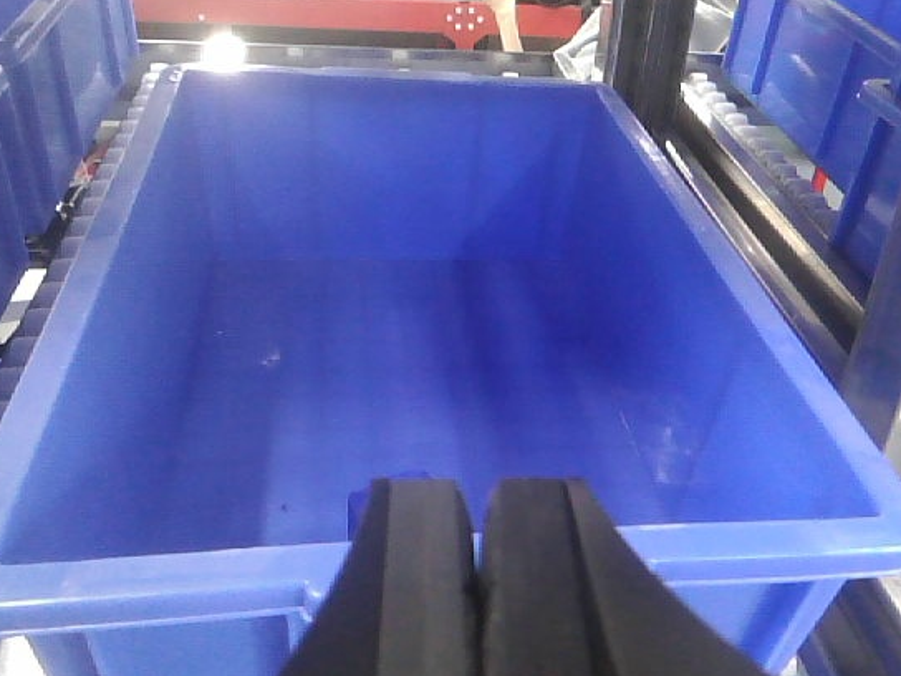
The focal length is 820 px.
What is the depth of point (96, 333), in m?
0.386
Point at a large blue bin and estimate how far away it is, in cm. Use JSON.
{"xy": [343, 280], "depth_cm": 70.0}
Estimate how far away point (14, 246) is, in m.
0.643
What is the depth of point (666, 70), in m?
1.005
